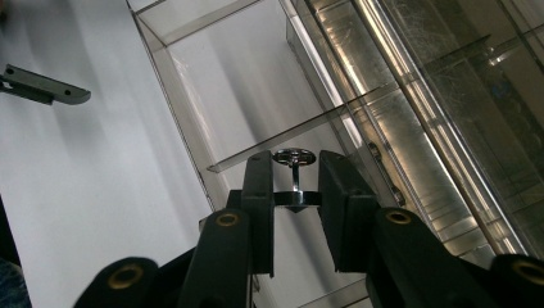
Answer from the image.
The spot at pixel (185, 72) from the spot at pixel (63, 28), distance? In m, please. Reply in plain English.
The distance is about 0.108m.

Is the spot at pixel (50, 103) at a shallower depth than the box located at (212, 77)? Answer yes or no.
yes

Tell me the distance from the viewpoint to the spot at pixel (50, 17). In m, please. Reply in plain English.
0.224m from the camera.

